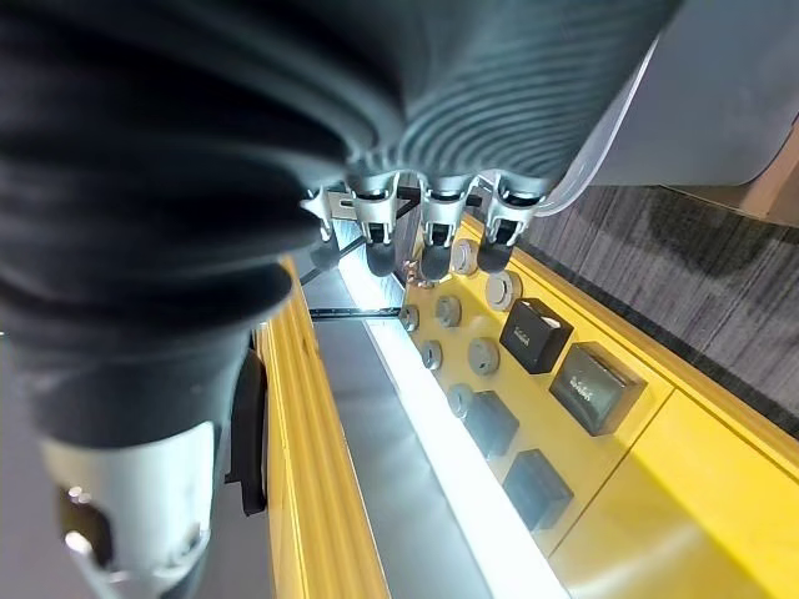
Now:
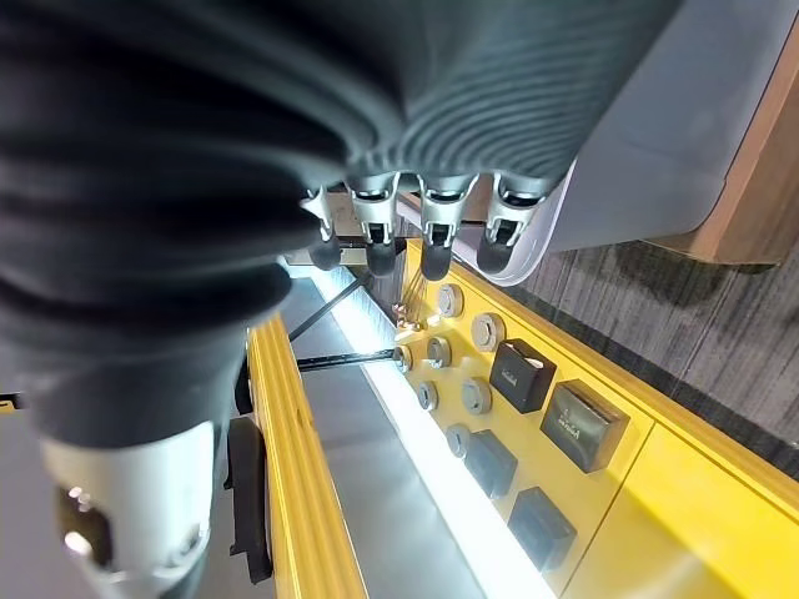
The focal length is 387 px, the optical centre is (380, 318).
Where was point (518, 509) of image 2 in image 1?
[515, 470]
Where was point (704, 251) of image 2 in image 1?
[757, 207]
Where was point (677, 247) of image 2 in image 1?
[726, 202]
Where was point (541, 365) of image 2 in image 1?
[557, 324]
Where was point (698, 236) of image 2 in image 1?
[752, 189]
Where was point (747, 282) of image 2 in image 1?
[789, 252]
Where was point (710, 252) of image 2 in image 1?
[764, 208]
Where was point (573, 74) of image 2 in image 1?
on the gripper
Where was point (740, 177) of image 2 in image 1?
out of view
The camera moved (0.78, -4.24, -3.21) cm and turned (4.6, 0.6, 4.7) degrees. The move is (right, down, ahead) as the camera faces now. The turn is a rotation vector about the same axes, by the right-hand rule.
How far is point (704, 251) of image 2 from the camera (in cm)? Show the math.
Match in image 1: (757, 207)
Lens distortion: small
With the camera's turn undone = (757, 207) rotated by (-4.6, -0.6, -4.7) degrees = (732, 212)
Parallax in y = 212 - 251 = -39 px
Pixels from centre = 212 - 318 = -106 px
Depth = (focal length * move down - pixels from centre * move ahead) / parallax = (387 * (-4.24) - (-106) * (-3.21)) / (-39) = (-1640.88 - 340.26) / (-39) = -1981.14 / (-39) = 50.8 cm
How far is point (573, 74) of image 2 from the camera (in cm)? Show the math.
Match in image 1: it moves with the camera, so can't triangulate
Estimated depth ~ 7.6 cm
